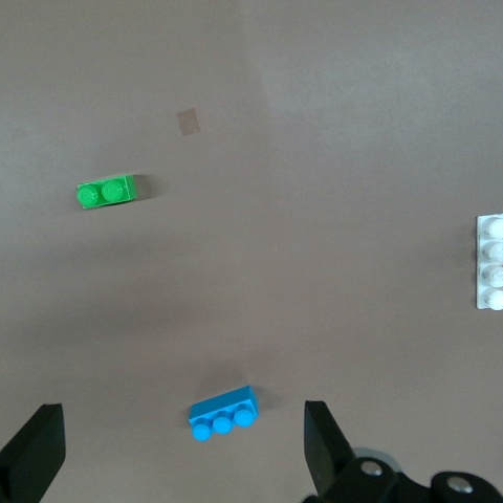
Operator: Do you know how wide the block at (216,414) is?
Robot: 0.053 metres
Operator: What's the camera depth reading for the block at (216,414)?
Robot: 0.563 metres
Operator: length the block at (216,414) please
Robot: 0.098 metres
